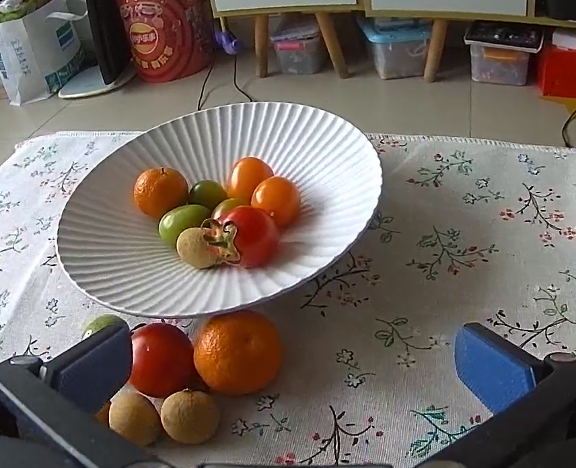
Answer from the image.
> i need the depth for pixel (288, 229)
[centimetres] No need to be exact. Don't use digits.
thirty centimetres
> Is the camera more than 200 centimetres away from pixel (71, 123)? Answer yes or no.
no
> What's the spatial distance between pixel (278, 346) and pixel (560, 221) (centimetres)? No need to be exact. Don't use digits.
twenty centimetres
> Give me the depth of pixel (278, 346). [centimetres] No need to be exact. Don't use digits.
twenty-four centimetres
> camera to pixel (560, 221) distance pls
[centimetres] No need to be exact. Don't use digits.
thirty centimetres
